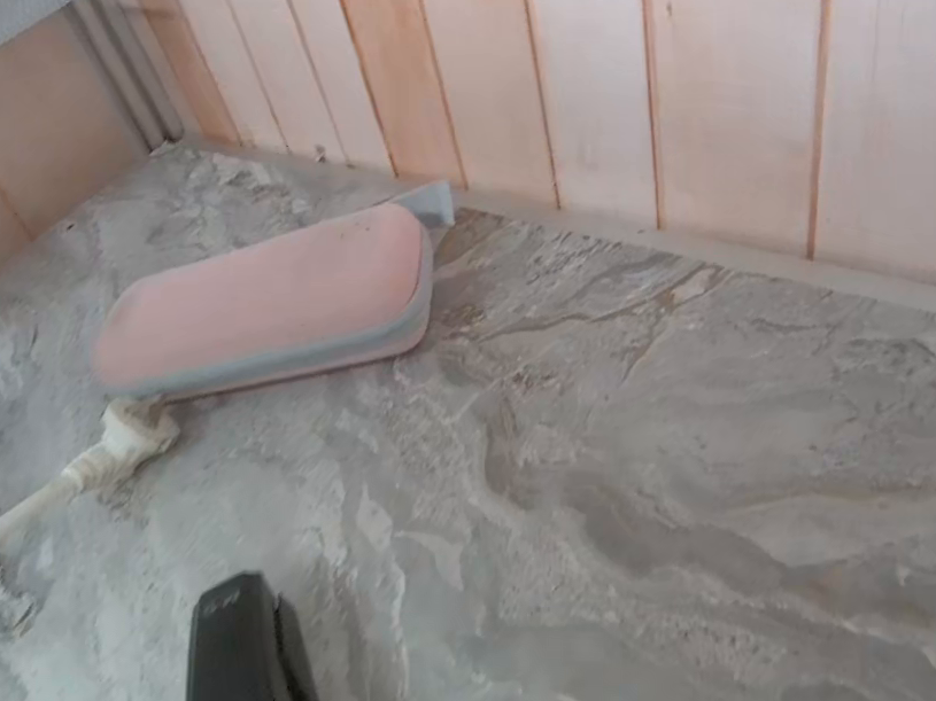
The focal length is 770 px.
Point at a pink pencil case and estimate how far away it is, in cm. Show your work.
Position in the image: (320, 300)
Edge pixels: (94, 371), (432, 263)
Size in the image = sqrt((432 - 94)^2 + (371 - 263)^2) = 355 px
Physical size: about 17.3 cm
Depth = focal length * physical size / size in the image = 770 * 17.3 / 355 = 37.5 cm
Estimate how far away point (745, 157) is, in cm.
35.6
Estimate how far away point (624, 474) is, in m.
0.286
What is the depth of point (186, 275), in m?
0.398
